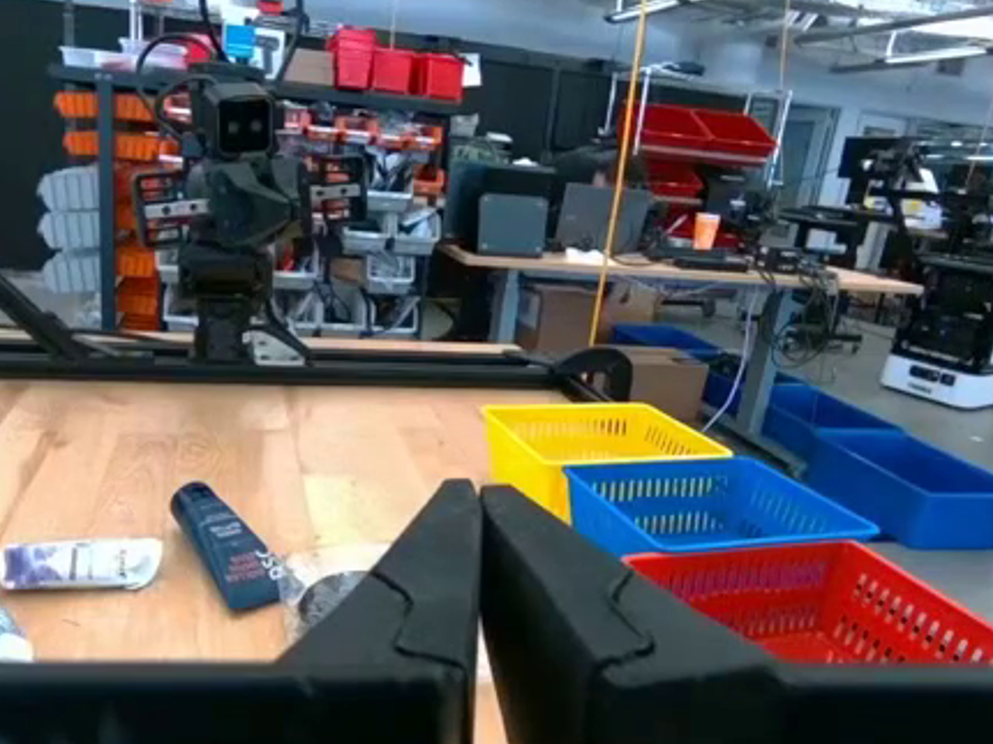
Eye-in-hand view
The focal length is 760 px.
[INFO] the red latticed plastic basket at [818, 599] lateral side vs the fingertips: right
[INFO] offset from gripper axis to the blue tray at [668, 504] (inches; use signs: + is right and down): 7, 8
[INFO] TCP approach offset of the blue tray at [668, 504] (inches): 14
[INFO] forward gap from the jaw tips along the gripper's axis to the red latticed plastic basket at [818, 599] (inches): 10
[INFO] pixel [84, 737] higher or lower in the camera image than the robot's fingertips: lower
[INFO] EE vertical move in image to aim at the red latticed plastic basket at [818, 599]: down
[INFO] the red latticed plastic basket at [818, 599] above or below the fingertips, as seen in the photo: below
